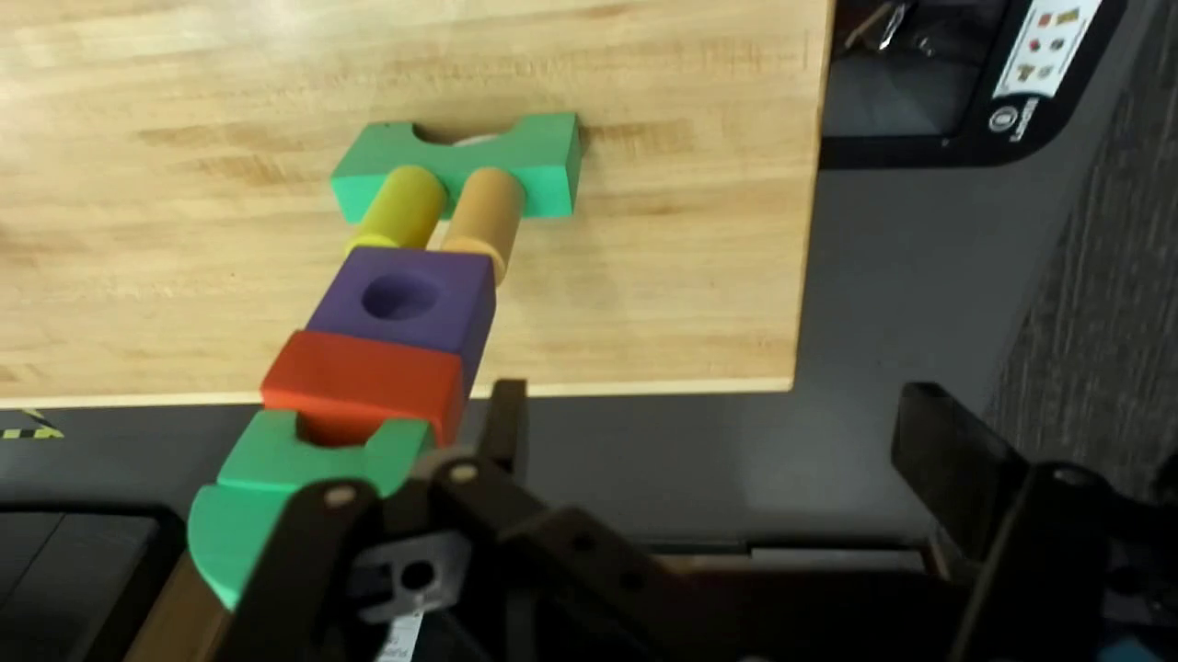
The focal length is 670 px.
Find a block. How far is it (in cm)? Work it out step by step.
Location: (353, 382)
Edges: (265, 379), (461, 411)
Size in pixels = sqrt((461 - 265)^2 + (411 - 379)^2) = 199 px
Real size ≈ 8.2 cm
Distance = focal length * real size / size in pixels = 670 * 8.2 / 199 = 27.6 cm
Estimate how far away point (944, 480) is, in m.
0.140
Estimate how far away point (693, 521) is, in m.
2.829
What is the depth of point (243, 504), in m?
0.253
